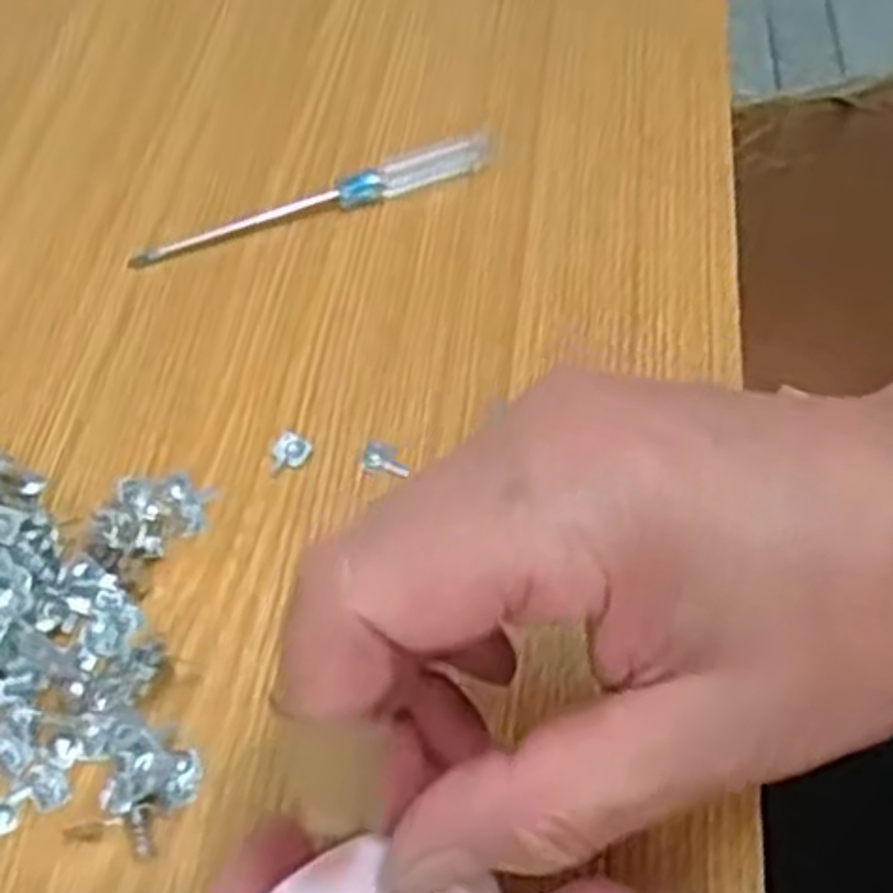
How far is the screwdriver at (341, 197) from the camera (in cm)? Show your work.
Edge pixels: (127, 267), (490, 145)
Physical size across the view ≈ 12.3 cm
Apparent size = √((490 - 127)² + (267 - 145)²) = 383 px
Focal length ≈ 1220 px
Depth = focal length · physical size / apparent size = 1220 · 12.3 / 383 = 39.2 cm
